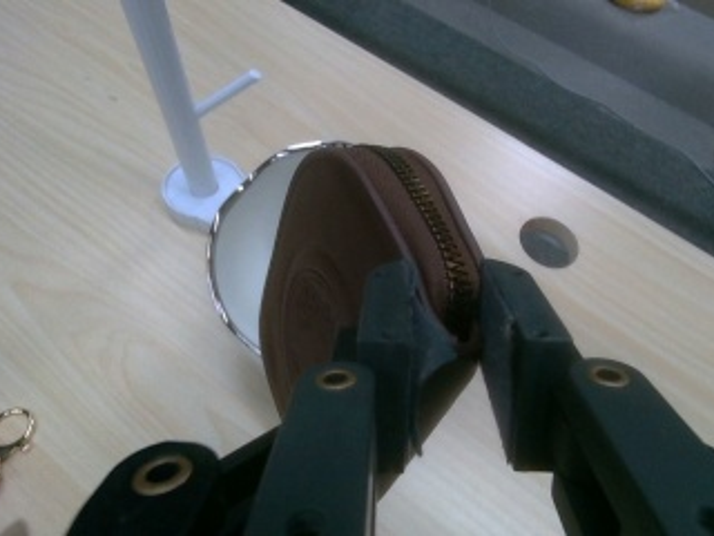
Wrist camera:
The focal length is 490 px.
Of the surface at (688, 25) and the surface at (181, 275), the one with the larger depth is the surface at (688, 25).
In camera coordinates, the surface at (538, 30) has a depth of one hundred sixty-six centimetres.
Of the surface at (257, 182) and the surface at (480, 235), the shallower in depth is the surface at (257, 182).
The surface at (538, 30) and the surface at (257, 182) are one hundred seventy-five centimetres apart.
